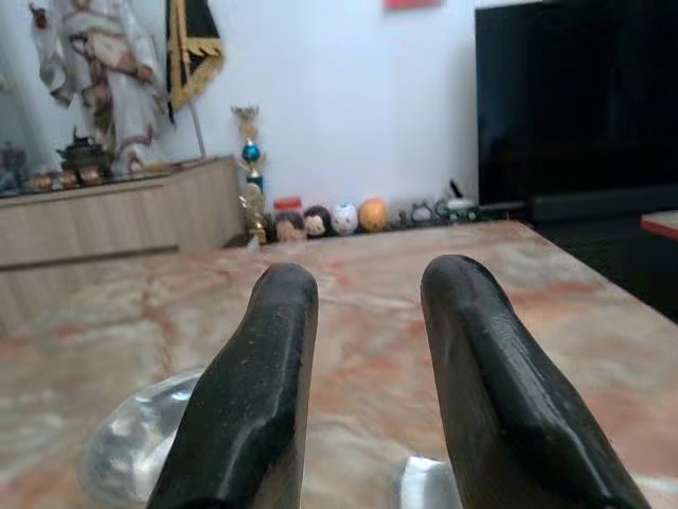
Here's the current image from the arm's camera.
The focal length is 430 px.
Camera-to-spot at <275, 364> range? 0.06 m
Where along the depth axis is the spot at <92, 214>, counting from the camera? 1.05 m
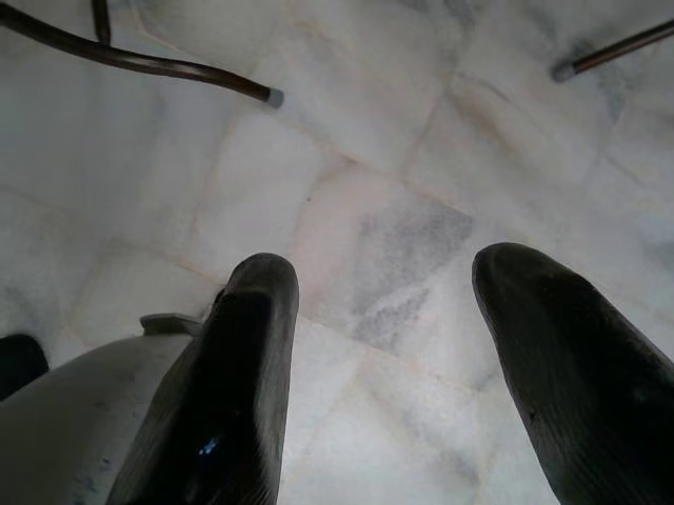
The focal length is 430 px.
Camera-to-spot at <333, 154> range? 0.65 m
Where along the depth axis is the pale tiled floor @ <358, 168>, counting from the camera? 0.66 m
